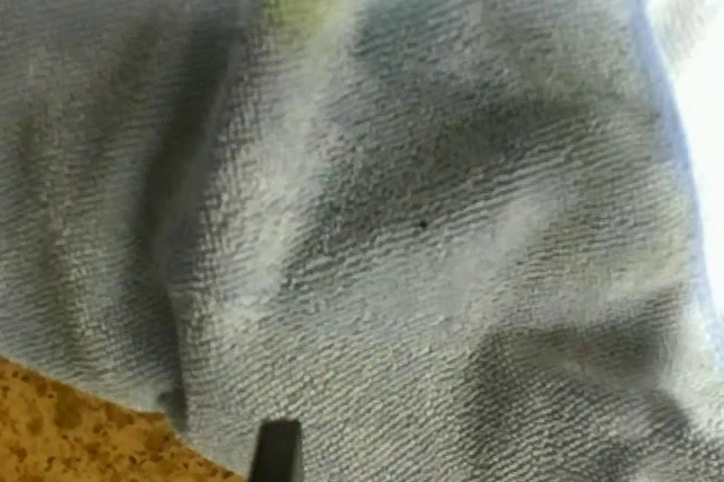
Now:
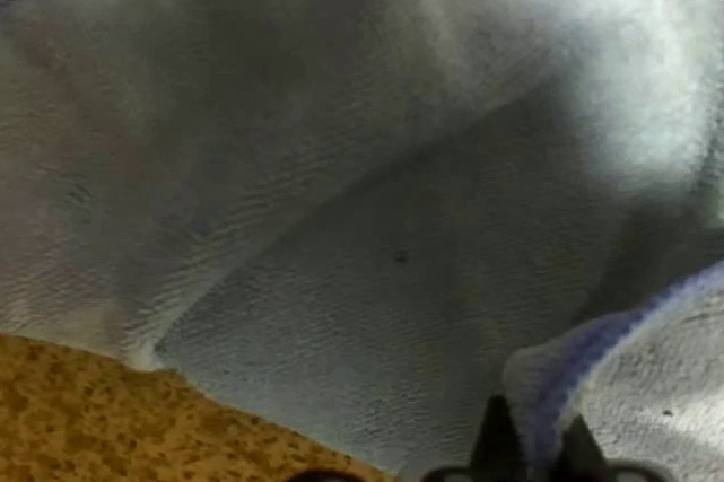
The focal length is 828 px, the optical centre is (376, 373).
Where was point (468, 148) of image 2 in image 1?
[128, 57]
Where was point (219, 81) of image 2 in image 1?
out of view
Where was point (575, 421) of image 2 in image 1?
moved
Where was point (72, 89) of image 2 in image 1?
out of view
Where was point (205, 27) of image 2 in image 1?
out of view
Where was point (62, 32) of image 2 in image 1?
out of view
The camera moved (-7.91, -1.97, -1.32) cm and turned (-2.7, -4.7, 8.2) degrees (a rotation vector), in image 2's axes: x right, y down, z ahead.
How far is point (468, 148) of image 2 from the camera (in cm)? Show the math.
Same point in image 1: (128, 57)
Lens distortion: small
Without the rotation = (128, 57) rotated by (2.7, 4.7, -8.2) degrees = (152, 53)
Shift in x = 152 − 468 = -316 px
Pixels from centre = 152 − 376 = -224 px
Depth = (focal length × move right − pixels from centre × move ahead) ÷ shift = (828 × (-7.91) − (-224) × (-1.32)) ÷ (-316) = (-6549.48 − 295.68) ÷ (-316) = -6845.16 ÷ (-316) = 21.7 cm
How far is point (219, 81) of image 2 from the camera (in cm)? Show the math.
Same point in image 1: out of view, so can't triangulate
Depth by eye ≈ 21.5 cm
